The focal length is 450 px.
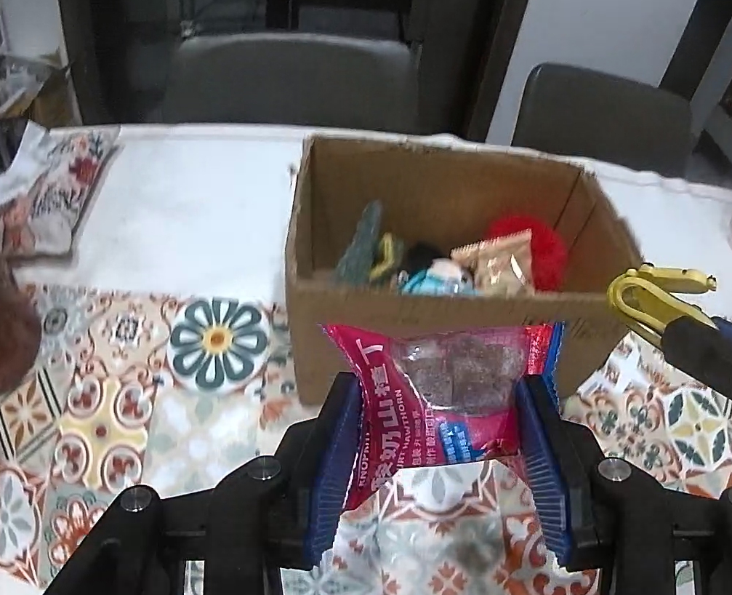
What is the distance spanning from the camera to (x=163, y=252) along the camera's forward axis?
43.2 cm

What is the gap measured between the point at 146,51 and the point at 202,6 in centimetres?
29.0

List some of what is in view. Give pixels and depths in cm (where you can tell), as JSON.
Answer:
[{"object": "table", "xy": [182, 208], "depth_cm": 47.2}, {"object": "folded printed cloth", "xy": [51, 193]}, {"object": "pink snack packet", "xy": [444, 386], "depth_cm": 11.8}, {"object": "cardboard box", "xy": [444, 306], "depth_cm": 23.9}]

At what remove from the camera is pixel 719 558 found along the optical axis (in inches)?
1.96

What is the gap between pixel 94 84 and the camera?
1321 mm

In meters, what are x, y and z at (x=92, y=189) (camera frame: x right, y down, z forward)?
(-0.357, -0.129, 0.485)

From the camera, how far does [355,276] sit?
32.5 cm

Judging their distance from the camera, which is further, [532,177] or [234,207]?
[234,207]

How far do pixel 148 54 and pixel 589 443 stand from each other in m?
1.771

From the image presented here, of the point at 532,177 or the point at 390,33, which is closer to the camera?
the point at 532,177

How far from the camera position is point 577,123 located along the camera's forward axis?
611 mm

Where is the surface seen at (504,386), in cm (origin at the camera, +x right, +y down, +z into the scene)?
(3.8, 2.5, 11.8)

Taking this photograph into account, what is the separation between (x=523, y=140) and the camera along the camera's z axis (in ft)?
2.037

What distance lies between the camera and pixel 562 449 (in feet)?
0.265

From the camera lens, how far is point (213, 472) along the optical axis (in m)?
0.309

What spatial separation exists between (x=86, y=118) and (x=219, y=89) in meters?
1.274

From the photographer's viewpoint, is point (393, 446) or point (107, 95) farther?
point (107, 95)

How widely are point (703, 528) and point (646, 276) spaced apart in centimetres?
11.3
